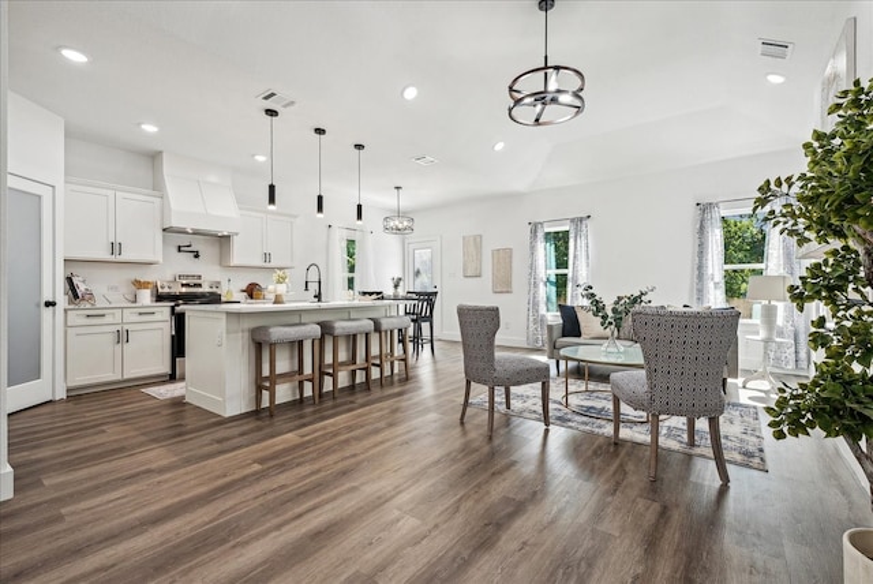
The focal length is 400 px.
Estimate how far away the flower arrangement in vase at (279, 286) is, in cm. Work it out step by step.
Endpoints: (280, 269), (280, 304)
Actual span ≈ 36.4 cm
Span in the image = 304 - 269 = 35 px
Distance from the camera = focal length · actual span / span in the image = 400 · 36.4 / 35 = 416.0 cm
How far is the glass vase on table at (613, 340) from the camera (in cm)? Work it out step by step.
Endpoints: (612, 326), (612, 353)
Actual span ≈ 26.6 cm
Span in the image = 353 - 326 = 27 px
Distance from the camera = focal length · actual span / span in the image = 400 · 26.6 / 27 = 394.1 cm
